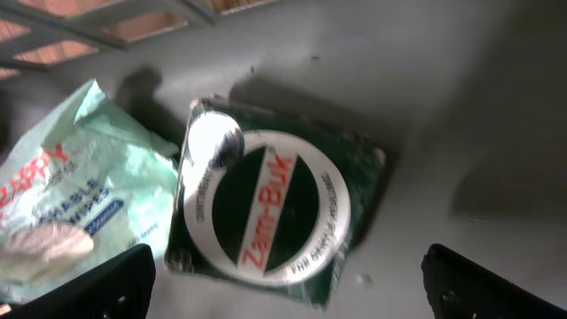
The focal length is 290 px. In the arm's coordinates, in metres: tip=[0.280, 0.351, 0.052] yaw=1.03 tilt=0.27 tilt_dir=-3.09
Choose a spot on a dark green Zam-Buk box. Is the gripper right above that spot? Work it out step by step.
Dark green Zam-Buk box: pixel (279, 203)
Spot straight below the gripper: (284, 254)
Gap right in the image ≈ -0.002 m
Gap up in the image ≈ 0.019 m
Image right, in the arm's axes = (cos(yaw), sin(yaw)) = (cos(1.03), sin(1.03)) = (0.515, 0.857)
Image up, in the arm's axes = (-sin(yaw), cos(yaw)) = (-0.857, 0.515)
Move = gap right × image right + gap up × image up = -0.002 × (0.515, 0.857) + 0.019 × (-0.857, 0.515) = (-0.017, 0.008) m
Target = tip + move = (0.280, 0.351) + (-0.017, 0.008) = (0.263, 0.359) m
Distance to move = √((-0.017)² + 0.008²) = 0.019 m
Lined up (within 0.02 m)? 0.019 < 0.02, so yes
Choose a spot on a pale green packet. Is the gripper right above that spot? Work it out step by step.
Pale green packet: pixel (75, 213)
Spot straight below the gripper: (284, 254)
Gap right in the image ≈ -0.078 m
Gap up in the image ≈ 0.011 m
Image right, in the arm's axes = (cos(yaw), sin(yaw)) = (cos(1.03), sin(1.03)) = (0.515, 0.857)
Image up, in the arm's axes = (-sin(yaw), cos(yaw)) = (-0.857, 0.515)
Move = gap right × image right + gap up × image up = -0.078 × (0.515, 0.857) + 0.011 × (-0.857, 0.515) = (-0.050, -0.061) m
Target = tip + move = (0.280, 0.351) + (-0.050, -0.061) = (0.230, 0.290) m
Distance to move = √((-0.050)² + (-0.061)²) = 0.079 m
Lined up (within 0.02 m)? 0.079 ≥ 0.02, so no
